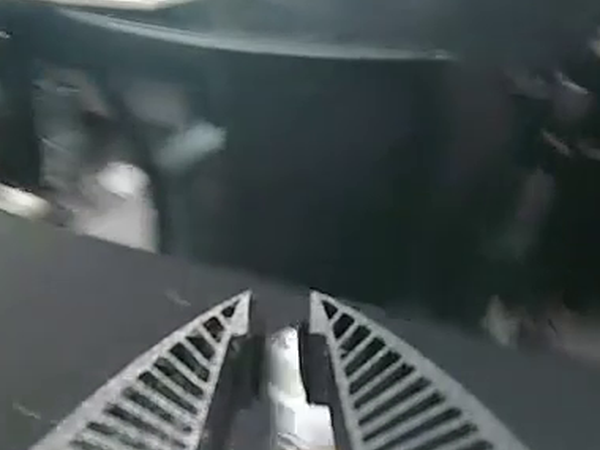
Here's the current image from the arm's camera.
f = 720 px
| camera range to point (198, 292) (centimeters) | 55.5 |
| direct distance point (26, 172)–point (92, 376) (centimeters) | 183.0 |
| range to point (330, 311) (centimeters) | 12.7 |
